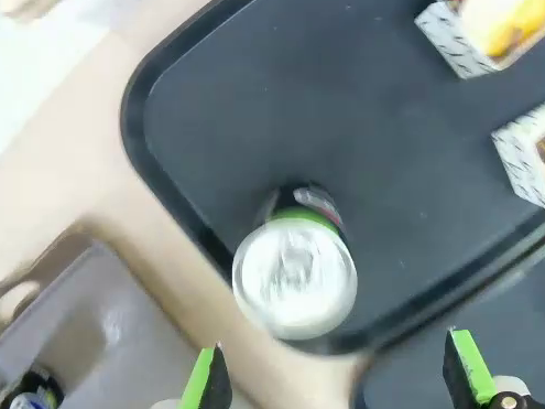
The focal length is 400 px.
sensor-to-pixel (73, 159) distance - 278 mm
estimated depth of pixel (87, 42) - 255 mm
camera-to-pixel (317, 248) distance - 151 mm
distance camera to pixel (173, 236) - 286 mm
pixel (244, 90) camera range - 255 mm
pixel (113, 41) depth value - 254 mm
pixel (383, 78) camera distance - 245 mm
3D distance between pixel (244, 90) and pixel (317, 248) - 143 mm
